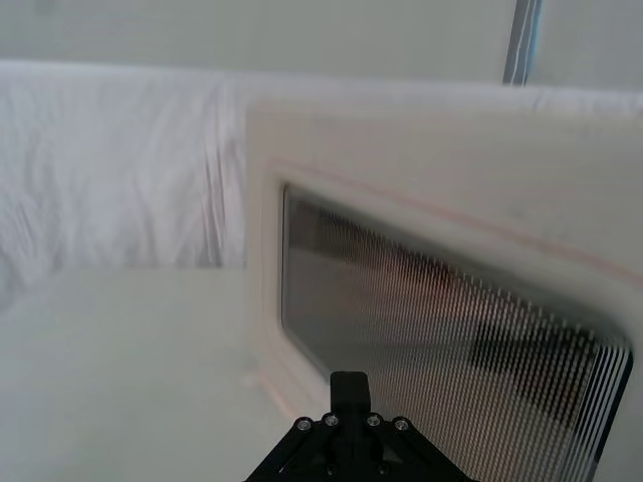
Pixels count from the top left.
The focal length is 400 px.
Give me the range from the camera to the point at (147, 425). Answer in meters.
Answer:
0.330 meters, roughly.
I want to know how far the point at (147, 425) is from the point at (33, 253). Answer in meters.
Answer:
About 0.506 meters.
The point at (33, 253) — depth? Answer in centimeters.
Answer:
Depth: 67.3 centimeters.
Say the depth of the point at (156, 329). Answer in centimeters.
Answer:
The depth is 46.3 centimeters.
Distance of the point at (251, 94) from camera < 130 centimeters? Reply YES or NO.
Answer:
YES
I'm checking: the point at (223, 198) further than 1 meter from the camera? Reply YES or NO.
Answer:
NO
